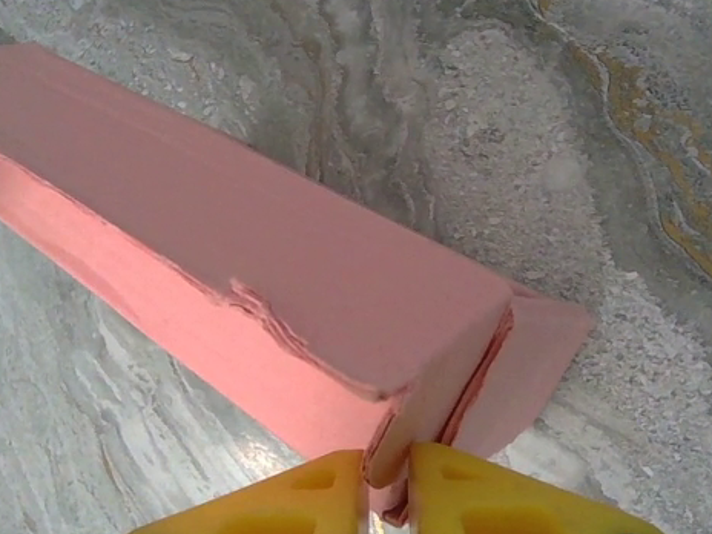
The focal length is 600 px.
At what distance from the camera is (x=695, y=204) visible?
17.5cm

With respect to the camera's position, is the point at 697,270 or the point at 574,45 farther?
the point at 574,45

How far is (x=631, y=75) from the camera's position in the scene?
0.611ft

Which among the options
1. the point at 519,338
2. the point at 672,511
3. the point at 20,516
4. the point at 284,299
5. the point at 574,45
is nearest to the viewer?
the point at 284,299

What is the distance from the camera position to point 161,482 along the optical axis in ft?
0.841

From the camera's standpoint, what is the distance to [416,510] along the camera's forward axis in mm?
76

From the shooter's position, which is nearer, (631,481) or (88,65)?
(631,481)

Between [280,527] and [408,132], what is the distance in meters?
0.169

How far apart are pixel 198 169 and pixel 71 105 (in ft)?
0.132

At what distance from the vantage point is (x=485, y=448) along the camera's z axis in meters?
0.130

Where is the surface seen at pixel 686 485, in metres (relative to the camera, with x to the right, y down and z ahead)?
(0.096, 0.064, 0.171)

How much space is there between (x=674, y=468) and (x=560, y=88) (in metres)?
0.124

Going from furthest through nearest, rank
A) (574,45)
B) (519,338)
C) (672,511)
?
(574,45) → (672,511) → (519,338)

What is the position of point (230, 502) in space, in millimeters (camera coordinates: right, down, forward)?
(-15, 29, 75)

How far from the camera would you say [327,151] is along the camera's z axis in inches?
9.23

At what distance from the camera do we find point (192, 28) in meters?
0.272

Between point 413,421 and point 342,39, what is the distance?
187 mm

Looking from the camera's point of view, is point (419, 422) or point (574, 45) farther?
point (574, 45)

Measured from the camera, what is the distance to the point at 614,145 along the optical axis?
0.613 ft

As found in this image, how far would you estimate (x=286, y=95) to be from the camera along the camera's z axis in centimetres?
24.5

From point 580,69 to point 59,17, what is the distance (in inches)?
10.53

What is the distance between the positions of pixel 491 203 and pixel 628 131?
4.9 cm

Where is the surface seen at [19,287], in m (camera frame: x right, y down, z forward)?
(-0.169, 0.010, 0.307)
